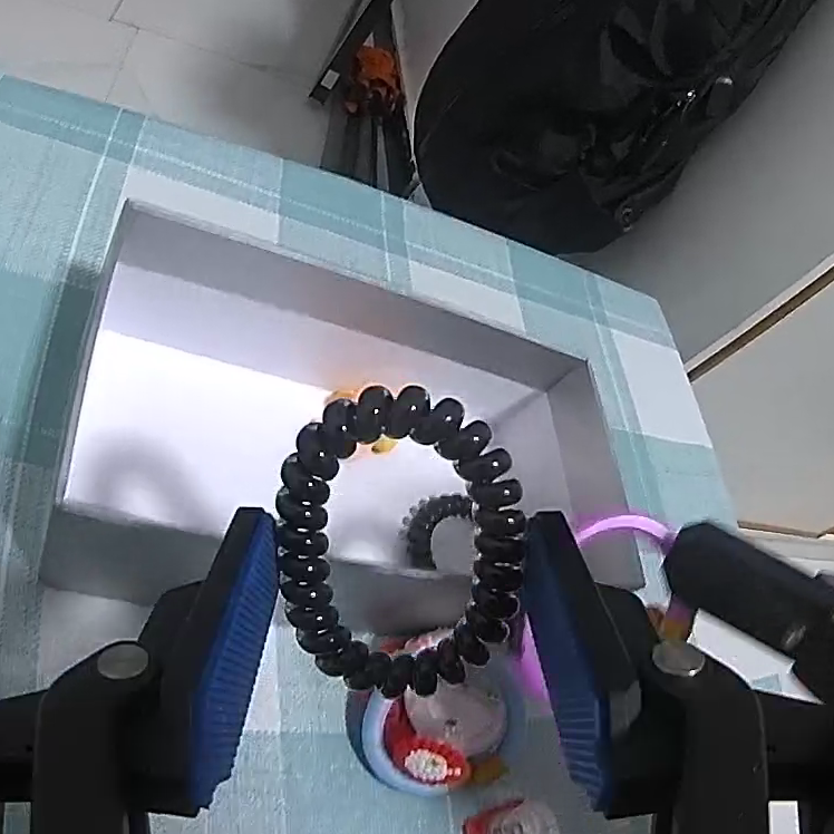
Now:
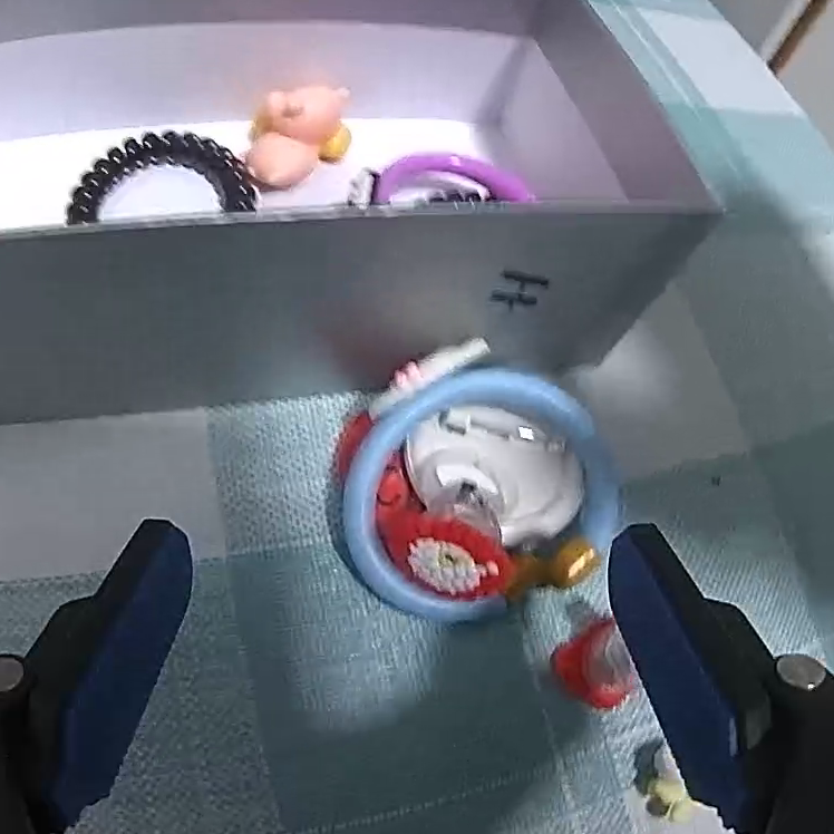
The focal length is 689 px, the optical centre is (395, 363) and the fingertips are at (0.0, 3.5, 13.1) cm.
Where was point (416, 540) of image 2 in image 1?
[412, 749]
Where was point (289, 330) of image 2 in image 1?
[349, 605]
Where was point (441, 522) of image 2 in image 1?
[428, 740]
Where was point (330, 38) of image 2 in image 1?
[411, 359]
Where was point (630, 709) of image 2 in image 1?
out of view
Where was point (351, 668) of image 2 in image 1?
[348, 817]
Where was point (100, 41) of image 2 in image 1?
[241, 304]
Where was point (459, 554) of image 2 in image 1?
[439, 761]
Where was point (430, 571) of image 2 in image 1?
[417, 767]
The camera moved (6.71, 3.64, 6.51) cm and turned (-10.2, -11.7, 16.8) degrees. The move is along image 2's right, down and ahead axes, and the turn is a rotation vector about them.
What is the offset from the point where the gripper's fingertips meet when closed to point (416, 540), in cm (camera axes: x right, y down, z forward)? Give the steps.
Match in image 1: (412, 749)
Lens distortion: too large to triangulate
Estimated depth ≈ 12.1 cm
Right of the camera = (x − centre x) × depth / focal length = (416 − 395) × 12.1 / 689 = 0.4 cm
Down from the camera = (y − centre y) × depth / focal length = (540 − 363) × 12.1 / 689 = 3.1 cm
Offset = (right, down, depth) − fingertips = (0.4, 3.1, 12.1) − (0.0, 3.5, 13.1) = (0.4, -0.4, -1.0) cm
If I closed now, would that point be between the fingertips? yes
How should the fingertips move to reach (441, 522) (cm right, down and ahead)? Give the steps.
Match in image 1: (428, 740)
Lens distortion: too large to triangulate
Estimated depth ≈ 11.9 cm
Right of the camera = (x − centre x) × depth / focal length = (441 − 395) × 11.9 / 689 = 0.8 cm
Down from the camera = (y − centre y) × depth / focal length = (522 − 363) × 11.9 / 689 = 2.7 cm
Offset = (right, down, depth) − fingertips = (0.8, 2.7, 11.9) − (0.0, 3.5, 13.1) = (0.8, -0.8, -1.2) cm
If I closed now, would that point be between the fingertips? yes
